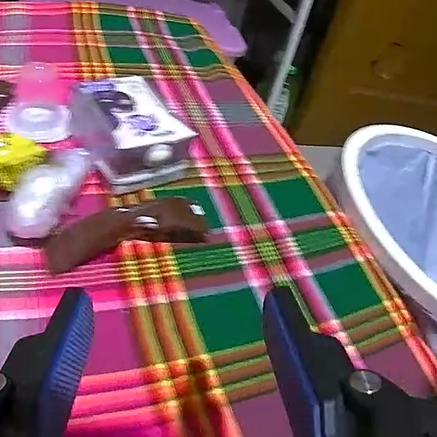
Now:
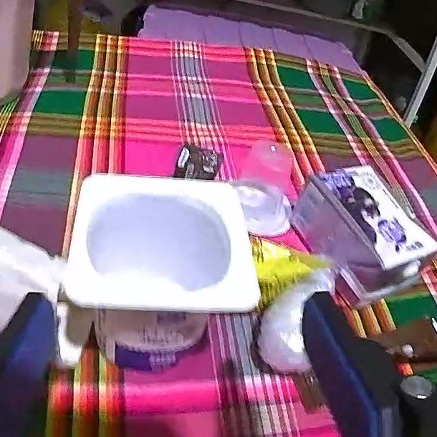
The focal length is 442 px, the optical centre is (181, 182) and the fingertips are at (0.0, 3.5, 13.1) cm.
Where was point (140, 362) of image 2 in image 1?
out of view
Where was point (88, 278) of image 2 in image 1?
out of view
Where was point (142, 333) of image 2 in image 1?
out of view
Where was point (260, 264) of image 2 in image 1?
[6, 151]
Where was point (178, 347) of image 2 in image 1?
out of view
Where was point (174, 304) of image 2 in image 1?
out of view
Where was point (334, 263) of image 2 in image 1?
[90, 155]
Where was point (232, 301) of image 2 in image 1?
out of view
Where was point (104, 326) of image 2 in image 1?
out of view
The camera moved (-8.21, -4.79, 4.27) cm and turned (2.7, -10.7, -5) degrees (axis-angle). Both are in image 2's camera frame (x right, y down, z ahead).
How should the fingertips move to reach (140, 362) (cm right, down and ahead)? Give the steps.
Same point in image 1: out of view, so can't triangulate
Estimated depth ~ 16.5 cm
Right of the camera ~ -1.7 cm
Down from the camera ~ 7.2 cm
From the fingertips = (right, down, depth) - fingertips = (-1.7, 7.2, 16.5) - (0.0, 3.5, 13.1) = (-1.7, 3.7, 3.4) cm
Would closing now pinch that exact spot? no
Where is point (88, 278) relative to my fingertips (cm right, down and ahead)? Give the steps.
Same point in image 1: out of view, so can't triangulate
Estimated depth ~ 13.5 cm
Right of the camera = (x - centre x) * depth / focal length = (88 - 181) * 13.5 / 442 = -2.8 cm
Down from the camera = (y - centre y) * depth / focal length = (278 - 182) * 13.5 / 442 = 2.9 cm
From the fingertips = (right, down, depth) - fingertips = (-2.8, 2.9, 13.5) - (0.0, 3.5, 13.1) = (-2.8, -0.6, 0.4) cm
Would closing now pinch that exact spot? maybe
